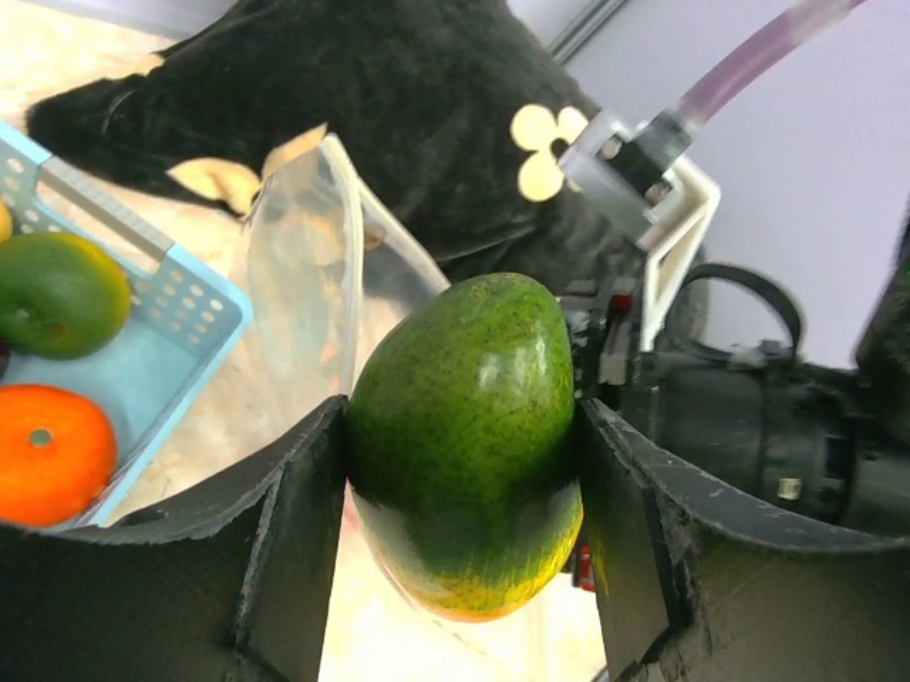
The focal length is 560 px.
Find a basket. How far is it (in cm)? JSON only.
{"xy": [191, 316], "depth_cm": 37.1}
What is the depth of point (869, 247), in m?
0.617
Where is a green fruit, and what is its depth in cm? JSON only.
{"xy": [462, 465], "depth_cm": 11.6}
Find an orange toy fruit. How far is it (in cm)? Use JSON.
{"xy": [59, 439], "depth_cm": 28.3}
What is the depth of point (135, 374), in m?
0.373
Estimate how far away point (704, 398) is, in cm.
17.3
